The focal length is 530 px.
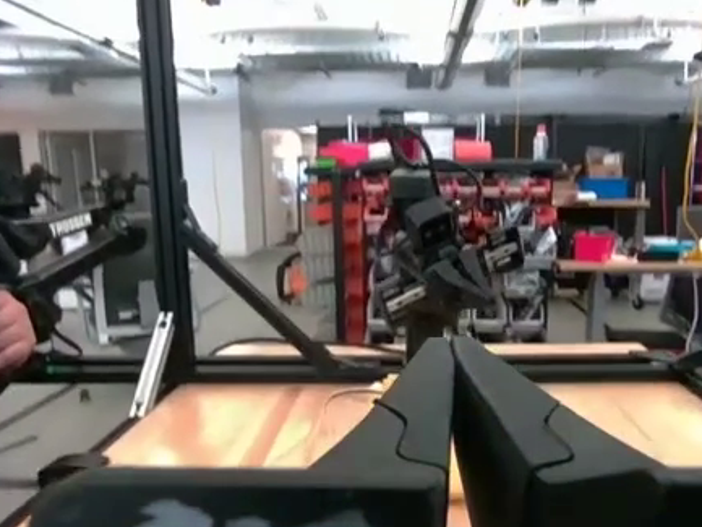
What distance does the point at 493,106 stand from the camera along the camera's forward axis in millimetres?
4461

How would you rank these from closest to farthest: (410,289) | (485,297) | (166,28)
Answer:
(485,297) → (410,289) → (166,28)

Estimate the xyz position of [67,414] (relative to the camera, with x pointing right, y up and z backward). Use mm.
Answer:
(-1405, -753, -2720)

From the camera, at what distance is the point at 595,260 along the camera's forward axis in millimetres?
2240

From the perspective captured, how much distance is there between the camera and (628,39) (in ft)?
13.71

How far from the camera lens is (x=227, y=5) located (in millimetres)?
4431

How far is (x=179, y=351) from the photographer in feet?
2.54

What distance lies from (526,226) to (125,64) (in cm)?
398.8

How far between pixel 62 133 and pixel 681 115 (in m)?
5.19

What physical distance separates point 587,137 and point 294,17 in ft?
8.54

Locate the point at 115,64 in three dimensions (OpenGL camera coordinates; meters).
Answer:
(-2.010, 1.717, -4.696)

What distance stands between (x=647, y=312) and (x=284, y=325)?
3.56 meters

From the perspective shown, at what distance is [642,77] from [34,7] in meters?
4.80

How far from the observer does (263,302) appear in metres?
0.76

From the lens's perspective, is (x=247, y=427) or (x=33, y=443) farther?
(x=33, y=443)

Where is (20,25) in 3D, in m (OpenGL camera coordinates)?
(-2.681, 1.943, -4.506)

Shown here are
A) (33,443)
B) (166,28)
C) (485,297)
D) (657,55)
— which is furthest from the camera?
(657,55)

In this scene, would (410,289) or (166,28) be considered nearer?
(410,289)

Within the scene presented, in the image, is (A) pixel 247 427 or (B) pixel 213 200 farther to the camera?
(B) pixel 213 200

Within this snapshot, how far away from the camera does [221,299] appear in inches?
177.86

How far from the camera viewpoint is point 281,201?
495.3cm

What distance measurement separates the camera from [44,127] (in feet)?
15.43

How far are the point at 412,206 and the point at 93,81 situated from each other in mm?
4936
